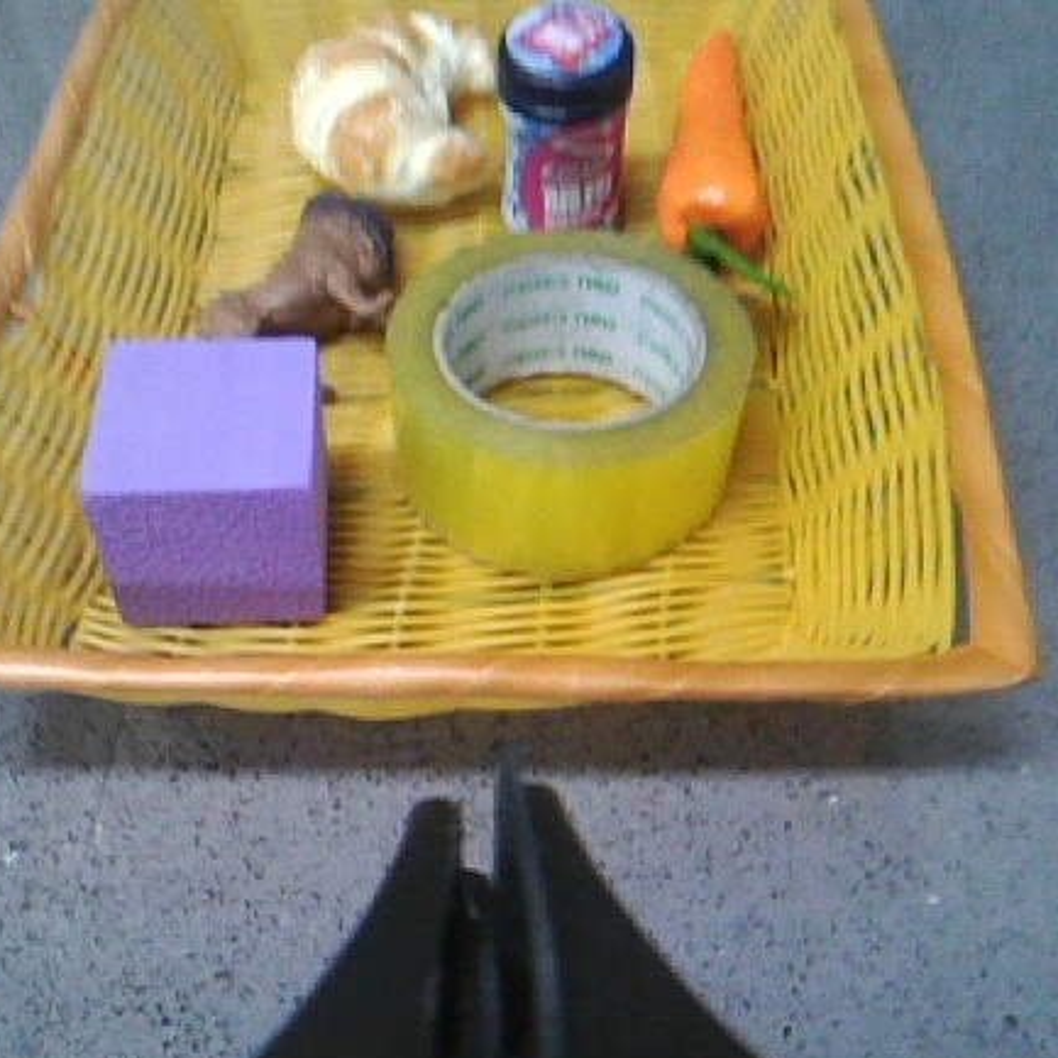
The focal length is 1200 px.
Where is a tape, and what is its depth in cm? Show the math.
Location: (553, 499)
Edge pixels: (394, 406), (741, 406)
Apparent size = 741 - 394 = 347 px
Actual size ≈ 9.9 cm
Distance from the camera = focal length * actual size / apparent size = 1200 * 9.9 / 347 = 34.2 cm
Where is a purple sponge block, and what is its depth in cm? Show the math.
Location: (206, 458)
Edge pixels: (201, 339), (207, 623)
Apparent size = sqrt((207 - 201)^2 + (623 - 339)^2) = 284 px
Actual size ≈ 8.1 cm
Distance from the camera = focal length * actual size / apparent size = 1200 * 8.1 / 284 = 34.2 cm
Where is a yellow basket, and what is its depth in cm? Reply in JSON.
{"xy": [856, 568], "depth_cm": 33.5}
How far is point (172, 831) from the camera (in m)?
0.328
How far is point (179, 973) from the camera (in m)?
0.303
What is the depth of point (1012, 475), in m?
0.396
